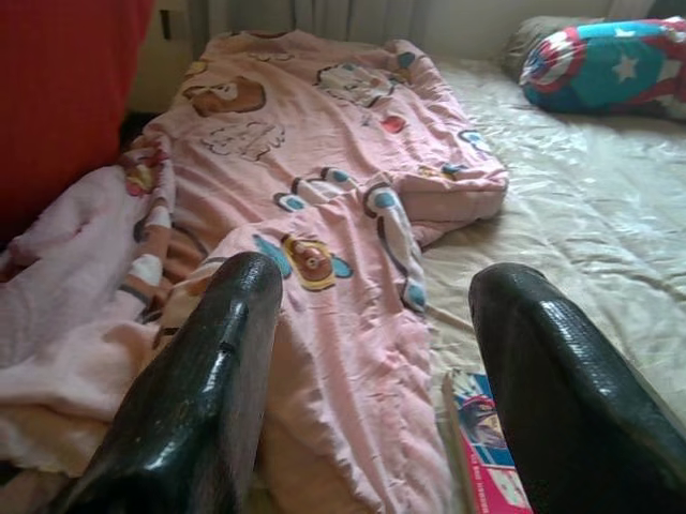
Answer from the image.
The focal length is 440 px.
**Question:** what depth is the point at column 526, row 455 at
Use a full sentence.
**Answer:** In this image, the depth of the point at column 526, row 455 is roughly 7.7 cm.

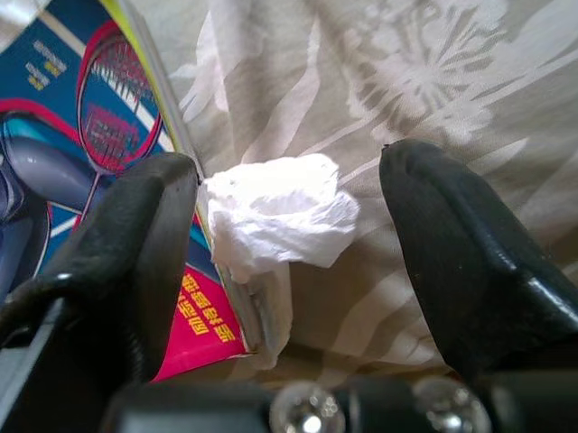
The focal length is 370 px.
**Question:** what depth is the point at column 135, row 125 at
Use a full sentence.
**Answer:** In this image, the depth of the point at column 135, row 125 is roughly 13.9 cm.

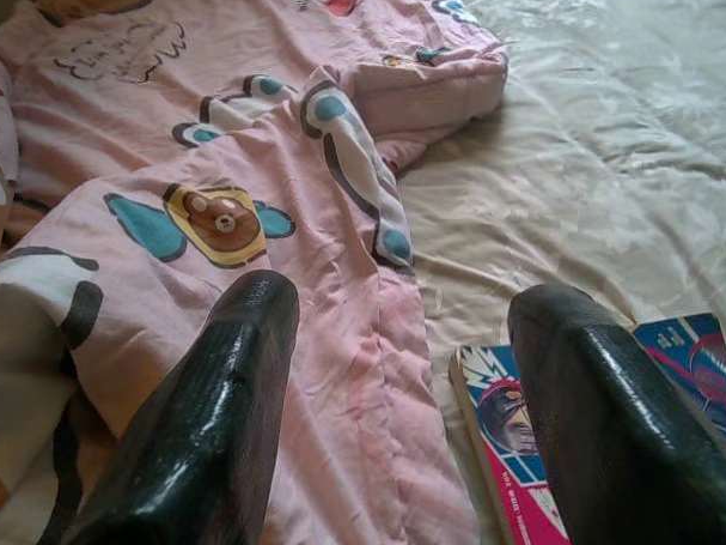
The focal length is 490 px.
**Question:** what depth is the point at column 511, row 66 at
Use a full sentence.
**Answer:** In this image, the depth of the point at column 511, row 66 is roughly 69.0 cm.

